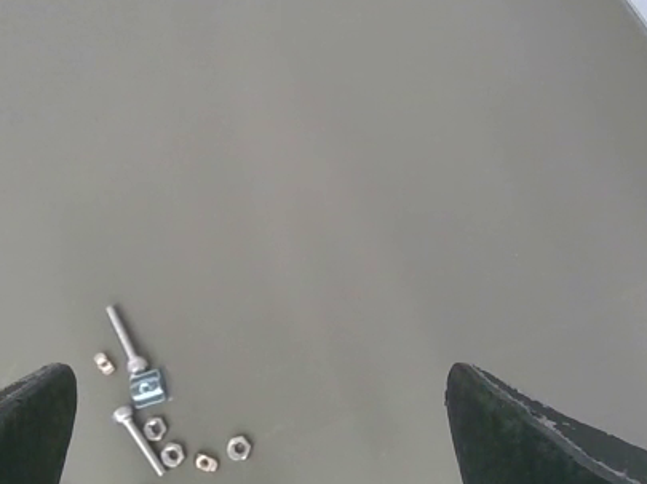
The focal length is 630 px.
Q1. Of the spot at pixel [593, 371] and the spot at pixel [371, 98], which is a longer way from the camera?
A1. The spot at pixel [371, 98].

Q2. Distance between the spot at pixel [393, 256] and the spot at pixel [88, 218] please
A2. 205 mm.

Q3. Give me the range from the camera to the spot at pixel [88, 218].
A3. 413 mm.

Q4. How far does the camera sit from the spot at pixel [382, 162]?
A4. 385 mm.

Q5. Distance of the spot at pixel [318, 468] relative to the spot at pixel [371, 98]?
A5. 224 mm.

